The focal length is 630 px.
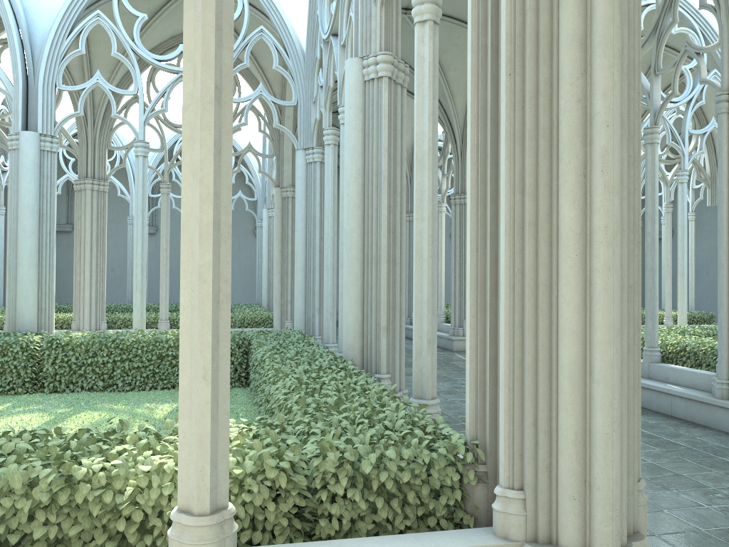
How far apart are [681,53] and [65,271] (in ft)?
80.3

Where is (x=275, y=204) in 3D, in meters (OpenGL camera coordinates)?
(-2.19, 1.71, -15.60)

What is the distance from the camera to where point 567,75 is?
274 centimetres

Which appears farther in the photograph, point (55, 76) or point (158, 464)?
point (55, 76)

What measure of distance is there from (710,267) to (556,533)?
1012 inches

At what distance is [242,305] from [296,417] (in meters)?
18.6

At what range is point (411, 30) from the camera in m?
14.8

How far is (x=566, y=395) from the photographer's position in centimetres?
272

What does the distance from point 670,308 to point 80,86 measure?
52.4 feet

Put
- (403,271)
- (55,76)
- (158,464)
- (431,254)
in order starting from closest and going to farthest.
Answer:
(158,464)
(431,254)
(403,271)
(55,76)

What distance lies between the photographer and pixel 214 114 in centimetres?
252

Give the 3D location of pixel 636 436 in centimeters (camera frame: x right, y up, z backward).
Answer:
(126, -75, -291)

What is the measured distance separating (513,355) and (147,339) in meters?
7.77

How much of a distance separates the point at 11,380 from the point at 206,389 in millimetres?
8205

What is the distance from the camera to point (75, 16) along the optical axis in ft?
33.8

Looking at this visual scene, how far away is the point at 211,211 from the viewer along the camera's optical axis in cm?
251

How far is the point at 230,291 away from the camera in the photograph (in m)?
2.59

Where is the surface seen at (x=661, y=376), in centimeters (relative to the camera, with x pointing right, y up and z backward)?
(423, -147, -900)

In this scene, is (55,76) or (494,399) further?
(55,76)

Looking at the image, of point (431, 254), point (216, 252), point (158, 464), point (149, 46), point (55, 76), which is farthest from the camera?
point (149, 46)

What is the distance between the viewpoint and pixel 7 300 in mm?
10098

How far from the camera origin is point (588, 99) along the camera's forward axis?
273 centimetres

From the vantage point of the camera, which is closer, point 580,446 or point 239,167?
point 580,446
